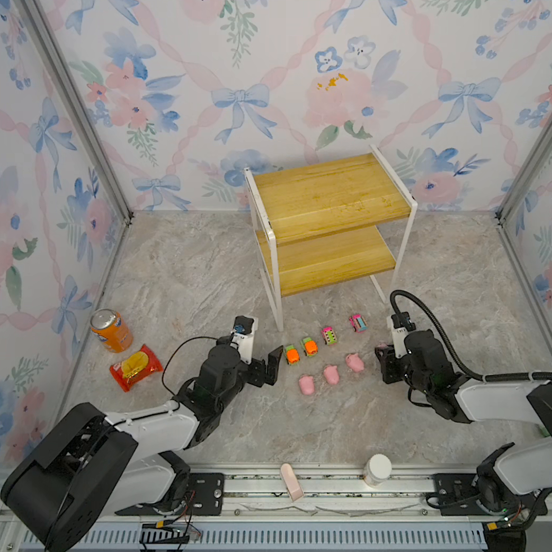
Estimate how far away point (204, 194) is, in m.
1.209
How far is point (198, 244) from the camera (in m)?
1.156
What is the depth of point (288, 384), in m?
0.892
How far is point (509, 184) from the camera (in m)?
1.176
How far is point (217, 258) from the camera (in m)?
1.122
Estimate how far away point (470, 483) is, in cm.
76.4
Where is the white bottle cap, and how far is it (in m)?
(379, 469), 0.716 m
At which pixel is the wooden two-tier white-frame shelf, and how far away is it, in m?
(316, 225), 0.748 m
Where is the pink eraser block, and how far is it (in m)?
(286, 467), 0.757 m
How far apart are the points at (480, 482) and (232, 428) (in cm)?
47.7
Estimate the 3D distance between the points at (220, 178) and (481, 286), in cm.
78.9
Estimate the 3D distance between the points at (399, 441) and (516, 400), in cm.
34.6
